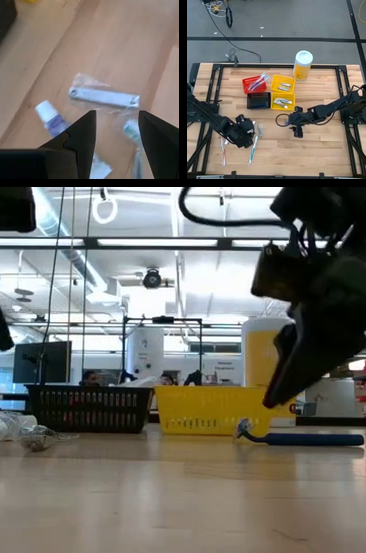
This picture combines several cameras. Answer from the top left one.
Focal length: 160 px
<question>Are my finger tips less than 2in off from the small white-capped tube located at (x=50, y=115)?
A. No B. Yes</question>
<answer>A</answer>
